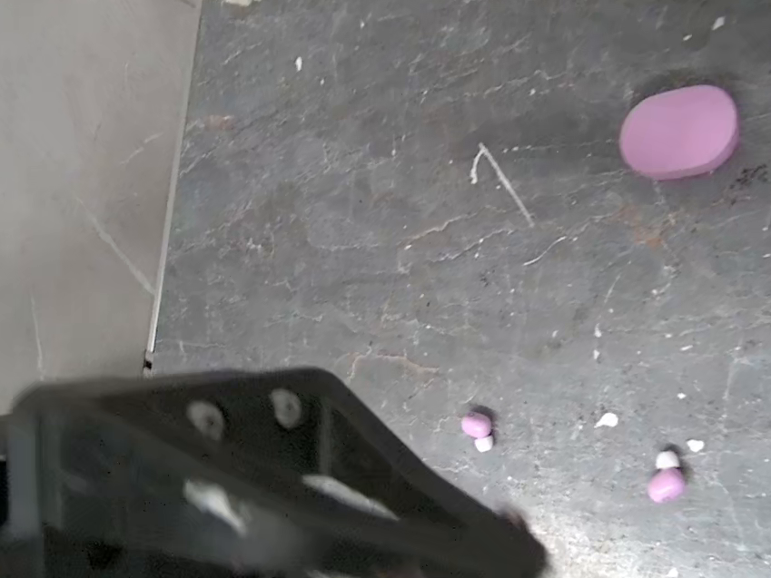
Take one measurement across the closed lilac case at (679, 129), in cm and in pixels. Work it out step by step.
Physical size ~ 4.6 cm
Edge pixels: (670, 89), (690, 177)
Size in the image = sqrt((690 - 670)**2 + (177 - 89)**2) = 90 px
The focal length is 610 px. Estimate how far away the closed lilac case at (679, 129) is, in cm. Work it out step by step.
Distance from the camera = focal length * physical size / size in the image = 610 * 4.6 / 90 = 31.2 cm
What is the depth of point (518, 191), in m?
0.405
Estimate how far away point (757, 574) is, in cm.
33.3
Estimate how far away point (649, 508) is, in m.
0.363
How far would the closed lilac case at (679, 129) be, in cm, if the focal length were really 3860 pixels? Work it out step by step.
Distance from the camera = focal length * physical size / size in the image = 3860 * 4.6 / 90 = 197.3 cm
